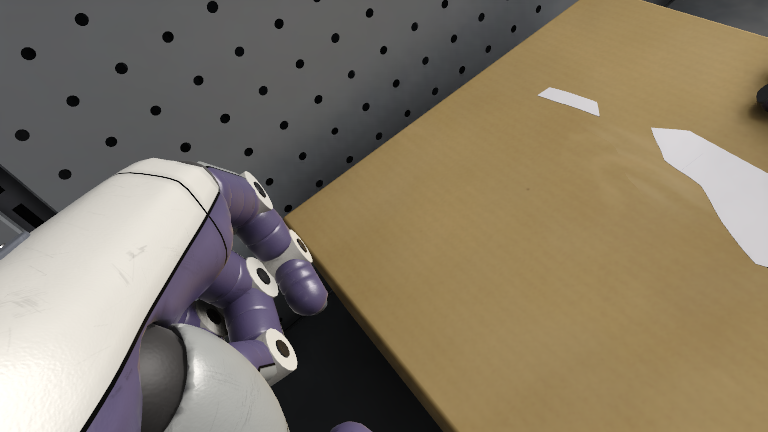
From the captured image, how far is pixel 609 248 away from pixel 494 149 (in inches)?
3.23

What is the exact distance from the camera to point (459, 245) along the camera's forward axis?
9.96 inches

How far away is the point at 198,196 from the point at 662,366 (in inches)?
6.49

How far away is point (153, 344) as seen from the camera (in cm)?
9.2

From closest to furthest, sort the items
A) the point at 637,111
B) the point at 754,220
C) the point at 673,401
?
the point at 673,401 → the point at 754,220 → the point at 637,111

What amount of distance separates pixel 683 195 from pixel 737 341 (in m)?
0.067

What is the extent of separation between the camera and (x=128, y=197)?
4.39 inches

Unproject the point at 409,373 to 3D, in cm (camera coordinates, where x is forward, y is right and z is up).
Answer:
(22.2, 1.0, -6.3)

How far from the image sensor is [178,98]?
26.9 centimetres

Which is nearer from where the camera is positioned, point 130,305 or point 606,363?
point 130,305

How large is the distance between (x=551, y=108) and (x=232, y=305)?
197 mm

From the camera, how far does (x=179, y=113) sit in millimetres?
272

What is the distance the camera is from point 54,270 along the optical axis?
3.41 inches

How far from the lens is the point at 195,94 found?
0.273 meters

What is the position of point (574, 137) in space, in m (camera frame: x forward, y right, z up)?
(0.272, 0.094, 0.039)

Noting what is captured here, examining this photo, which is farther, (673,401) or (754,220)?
(754,220)

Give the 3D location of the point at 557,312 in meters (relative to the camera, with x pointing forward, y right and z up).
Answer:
(0.217, 0.068, -0.038)

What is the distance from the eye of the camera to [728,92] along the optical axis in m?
0.259

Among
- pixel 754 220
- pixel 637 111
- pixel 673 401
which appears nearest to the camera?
pixel 673 401

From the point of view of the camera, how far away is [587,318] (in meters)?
0.212

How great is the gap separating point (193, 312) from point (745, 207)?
211mm

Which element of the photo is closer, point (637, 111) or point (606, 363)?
point (606, 363)

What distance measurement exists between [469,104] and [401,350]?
0.151 metres
